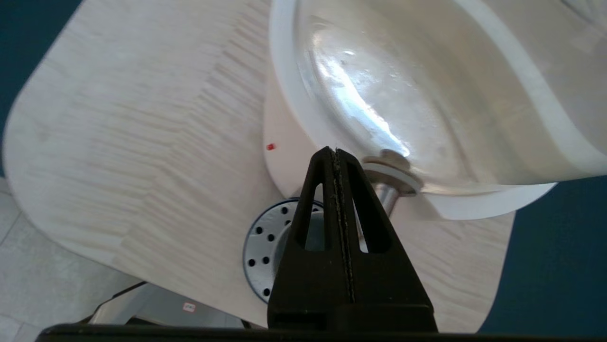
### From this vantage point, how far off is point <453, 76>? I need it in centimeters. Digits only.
15.0

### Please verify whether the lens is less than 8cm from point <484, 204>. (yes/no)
no

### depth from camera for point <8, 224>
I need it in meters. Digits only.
1.013

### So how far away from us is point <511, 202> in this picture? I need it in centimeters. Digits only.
16.7

